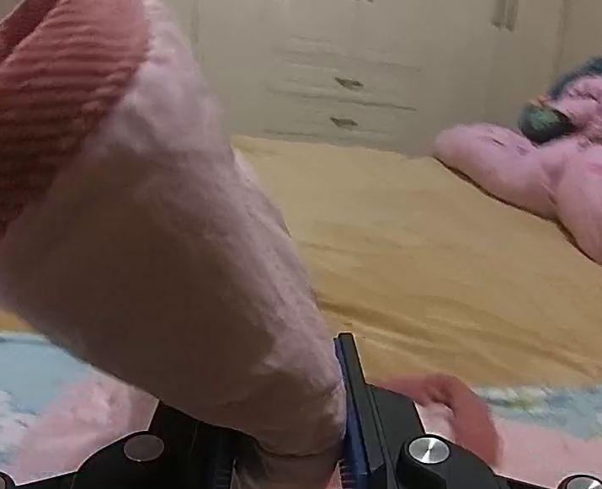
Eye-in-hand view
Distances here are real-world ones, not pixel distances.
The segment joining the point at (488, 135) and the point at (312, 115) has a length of four feet.
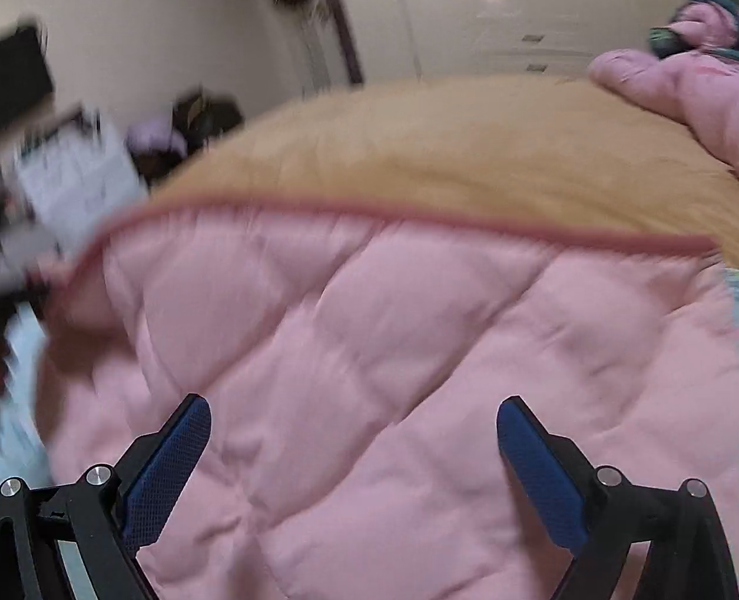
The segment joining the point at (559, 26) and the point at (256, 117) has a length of eight feet.
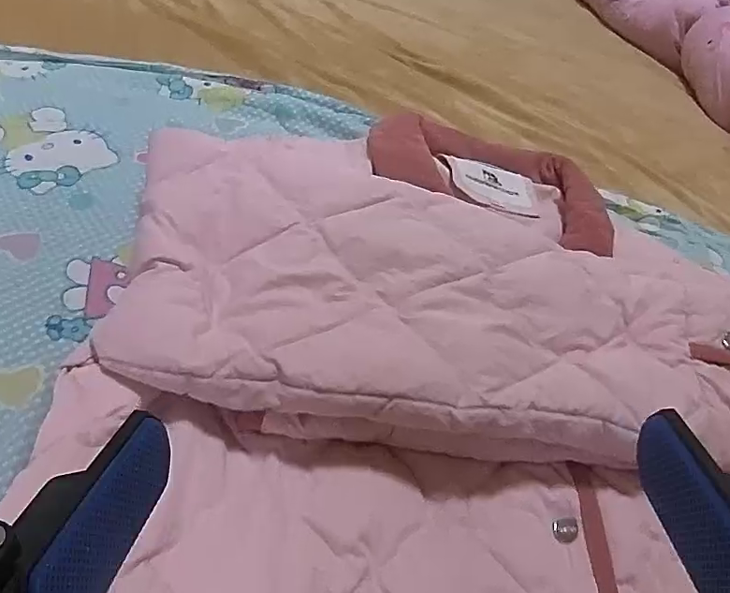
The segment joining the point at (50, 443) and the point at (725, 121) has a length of four feet.
